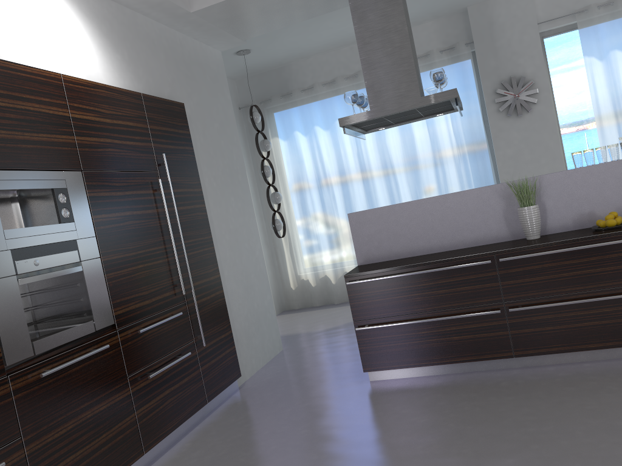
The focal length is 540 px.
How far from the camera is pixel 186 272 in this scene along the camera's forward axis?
4149 mm

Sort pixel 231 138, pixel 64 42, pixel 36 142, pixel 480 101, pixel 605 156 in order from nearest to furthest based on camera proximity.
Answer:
1. pixel 36 142
2. pixel 64 42
3. pixel 605 156
4. pixel 231 138
5. pixel 480 101

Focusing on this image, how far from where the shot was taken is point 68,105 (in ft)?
10.7

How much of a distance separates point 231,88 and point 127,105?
4.13 meters

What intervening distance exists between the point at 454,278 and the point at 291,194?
167 inches

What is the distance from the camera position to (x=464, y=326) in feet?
12.6

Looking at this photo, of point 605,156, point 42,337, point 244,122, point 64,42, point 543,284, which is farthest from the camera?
point 244,122

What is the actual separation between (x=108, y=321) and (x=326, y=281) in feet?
15.6

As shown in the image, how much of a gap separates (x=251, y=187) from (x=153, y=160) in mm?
3808

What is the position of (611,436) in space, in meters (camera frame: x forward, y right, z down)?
(2.64, 1.48, 1.00)

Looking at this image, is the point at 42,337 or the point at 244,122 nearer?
the point at 42,337

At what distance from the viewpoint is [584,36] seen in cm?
646

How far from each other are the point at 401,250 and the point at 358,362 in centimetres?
109

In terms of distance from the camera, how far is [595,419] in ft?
9.33

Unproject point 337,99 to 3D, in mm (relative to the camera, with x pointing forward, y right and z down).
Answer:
(7450, 365, -1844)

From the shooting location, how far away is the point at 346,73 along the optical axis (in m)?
7.44

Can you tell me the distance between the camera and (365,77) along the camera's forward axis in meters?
4.43

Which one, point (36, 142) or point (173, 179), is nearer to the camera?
point (36, 142)

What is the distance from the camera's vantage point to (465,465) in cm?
265

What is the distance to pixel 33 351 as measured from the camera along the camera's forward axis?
272 centimetres

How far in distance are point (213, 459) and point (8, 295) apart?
155 cm

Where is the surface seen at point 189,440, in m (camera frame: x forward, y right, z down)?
(3.71, -0.84, 1.43)
